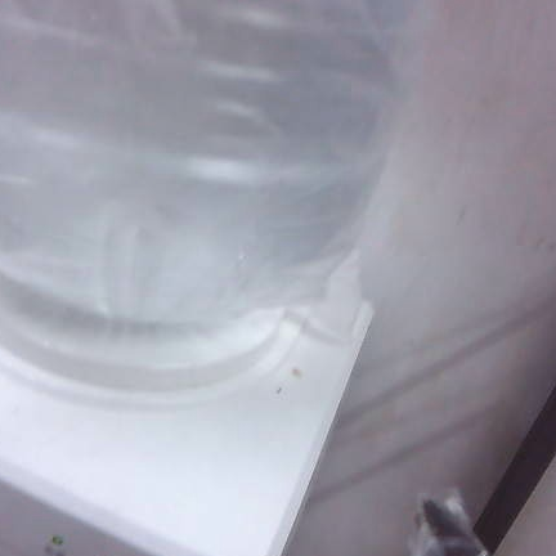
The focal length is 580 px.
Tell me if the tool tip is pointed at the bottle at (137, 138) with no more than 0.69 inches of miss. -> No
